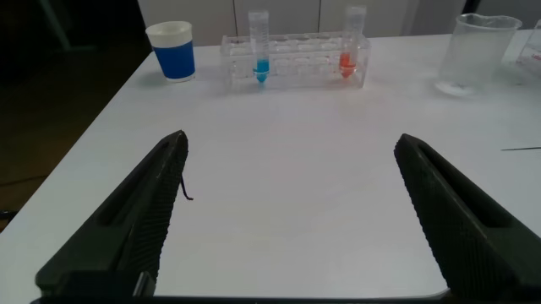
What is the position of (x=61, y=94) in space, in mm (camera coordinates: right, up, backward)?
(-1641, 458, -2175)

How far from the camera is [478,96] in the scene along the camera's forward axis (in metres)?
0.431

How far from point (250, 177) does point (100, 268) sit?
25.4 cm

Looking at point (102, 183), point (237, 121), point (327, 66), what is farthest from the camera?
point (327, 66)

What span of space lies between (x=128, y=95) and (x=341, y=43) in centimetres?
37.6

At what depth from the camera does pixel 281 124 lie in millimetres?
392

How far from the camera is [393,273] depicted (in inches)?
8.77

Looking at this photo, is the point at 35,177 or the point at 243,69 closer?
the point at 243,69

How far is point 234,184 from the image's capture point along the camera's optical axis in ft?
1.006

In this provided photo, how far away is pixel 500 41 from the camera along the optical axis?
0.376 m

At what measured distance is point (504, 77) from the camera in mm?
478

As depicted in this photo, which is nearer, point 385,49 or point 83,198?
point 83,198

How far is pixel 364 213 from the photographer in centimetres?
27.0

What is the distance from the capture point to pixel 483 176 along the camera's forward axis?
0.301 meters

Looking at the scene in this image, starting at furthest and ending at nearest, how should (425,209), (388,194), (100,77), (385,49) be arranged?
(100,77) > (385,49) > (388,194) > (425,209)

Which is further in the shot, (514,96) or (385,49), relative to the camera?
(385,49)

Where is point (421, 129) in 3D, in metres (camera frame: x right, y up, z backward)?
(0.212, 0.029, -0.370)

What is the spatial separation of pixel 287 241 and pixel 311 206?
0.048 meters

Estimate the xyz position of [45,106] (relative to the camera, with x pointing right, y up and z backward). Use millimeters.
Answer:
(-1665, 335, -2045)

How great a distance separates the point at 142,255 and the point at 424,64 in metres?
0.601

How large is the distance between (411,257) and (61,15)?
12.810 ft

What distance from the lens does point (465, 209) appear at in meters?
0.077

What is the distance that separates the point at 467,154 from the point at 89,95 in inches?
97.65
